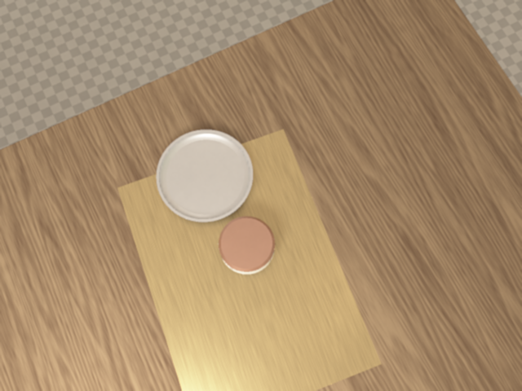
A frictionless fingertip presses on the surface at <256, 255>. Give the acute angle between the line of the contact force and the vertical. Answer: ~0 degrees.
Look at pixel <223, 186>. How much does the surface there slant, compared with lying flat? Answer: ~0 degrees.
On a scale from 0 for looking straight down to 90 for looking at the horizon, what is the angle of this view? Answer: ~15 degrees.
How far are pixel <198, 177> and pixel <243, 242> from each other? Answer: ~13.8cm.
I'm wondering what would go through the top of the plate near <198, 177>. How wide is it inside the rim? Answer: ~14.6cm.
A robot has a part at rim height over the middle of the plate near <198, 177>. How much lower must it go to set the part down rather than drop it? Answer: ~0.9cm.
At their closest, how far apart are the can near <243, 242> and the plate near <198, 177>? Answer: ~1.4cm.
